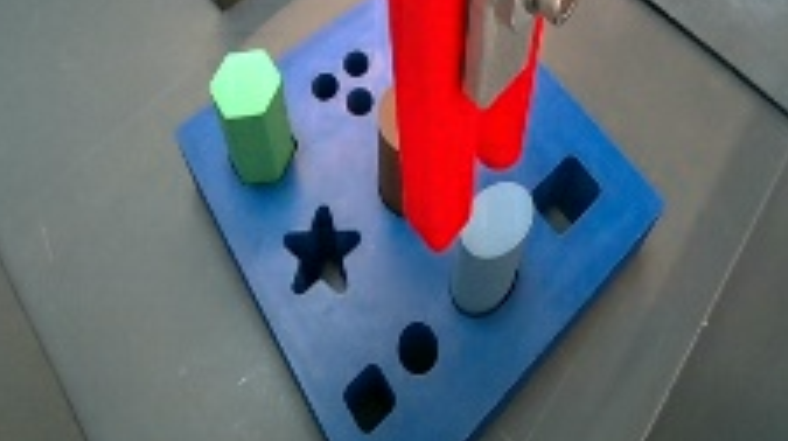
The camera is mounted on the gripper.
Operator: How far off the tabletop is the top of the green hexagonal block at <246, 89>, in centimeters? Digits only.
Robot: 10.0
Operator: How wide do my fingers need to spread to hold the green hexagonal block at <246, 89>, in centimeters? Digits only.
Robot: 3.5
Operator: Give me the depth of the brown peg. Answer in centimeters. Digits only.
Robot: 31.5
